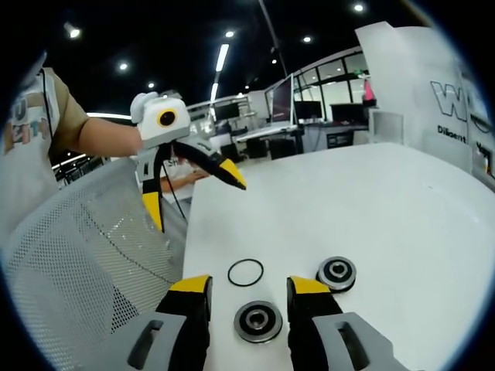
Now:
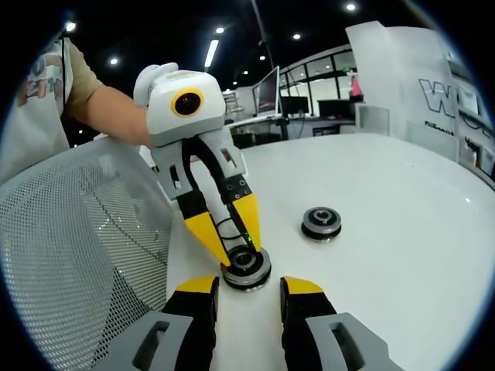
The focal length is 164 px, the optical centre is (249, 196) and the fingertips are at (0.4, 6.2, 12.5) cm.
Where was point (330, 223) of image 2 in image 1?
[346, 279]
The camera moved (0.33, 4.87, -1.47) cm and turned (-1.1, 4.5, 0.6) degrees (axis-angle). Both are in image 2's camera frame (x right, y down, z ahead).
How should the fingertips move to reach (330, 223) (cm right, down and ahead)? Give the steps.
Same point in image 1: (346, 279)
Lens distortion: too large to triangulate
Depth ≈ 14.6 cm
Right of the camera ≈ 8.0 cm
Down from the camera ≈ 2.7 cm
From the fingertips = (right, down, depth) - fingertips = (8.0, 2.7, 14.6) - (0.4, 6.2, 12.5) = (7.6, -3.5, 2.1) cm
Is that point where the fingertips would close? no
